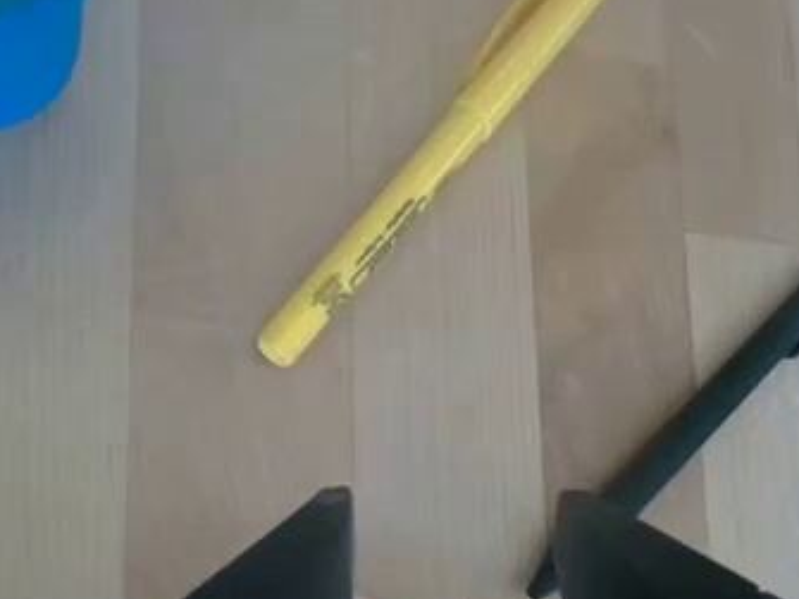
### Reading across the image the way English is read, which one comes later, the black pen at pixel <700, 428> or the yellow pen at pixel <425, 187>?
the black pen

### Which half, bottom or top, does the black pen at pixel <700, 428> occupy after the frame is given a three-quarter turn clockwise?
top

